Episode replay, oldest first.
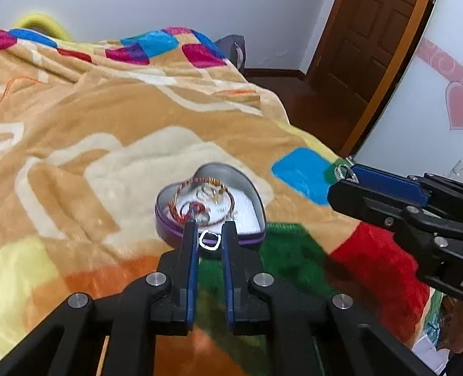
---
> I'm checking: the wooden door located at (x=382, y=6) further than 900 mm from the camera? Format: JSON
{"estimate": true}
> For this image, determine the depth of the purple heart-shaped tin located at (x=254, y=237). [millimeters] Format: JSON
{"estimate_mm": 214}
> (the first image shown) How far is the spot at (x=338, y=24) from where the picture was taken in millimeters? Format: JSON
{"estimate_mm": 1610}
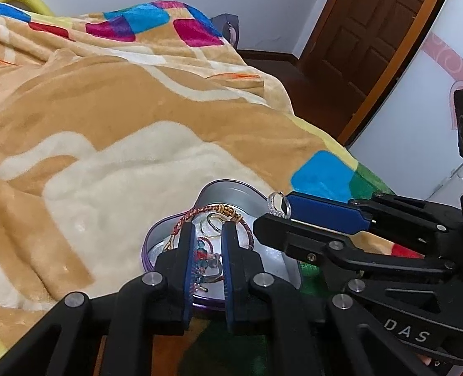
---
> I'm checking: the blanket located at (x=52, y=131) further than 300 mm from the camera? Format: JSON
{"estimate": false}
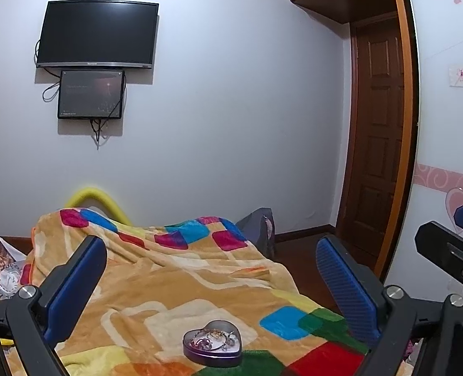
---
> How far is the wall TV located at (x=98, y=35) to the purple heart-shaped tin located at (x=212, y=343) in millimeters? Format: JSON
{"estimate_mm": 1550}
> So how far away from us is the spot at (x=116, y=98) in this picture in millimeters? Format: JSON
{"estimate_mm": 1288}
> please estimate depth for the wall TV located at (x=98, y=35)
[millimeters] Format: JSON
{"estimate_mm": 1134}
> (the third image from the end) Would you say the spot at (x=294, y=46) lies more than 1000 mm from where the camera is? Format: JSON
{"estimate": true}
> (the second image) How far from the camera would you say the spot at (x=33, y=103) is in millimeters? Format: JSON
{"estimate_mm": 182}
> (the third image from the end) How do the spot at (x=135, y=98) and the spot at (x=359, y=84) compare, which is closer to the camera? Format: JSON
{"estimate": "spot at (x=135, y=98)"}
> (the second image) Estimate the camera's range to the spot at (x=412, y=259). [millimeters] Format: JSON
{"estimate_mm": 91}
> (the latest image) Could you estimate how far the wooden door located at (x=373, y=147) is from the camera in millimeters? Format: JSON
{"estimate_mm": 1881}
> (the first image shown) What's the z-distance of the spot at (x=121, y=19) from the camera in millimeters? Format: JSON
{"estimate_mm": 1050}
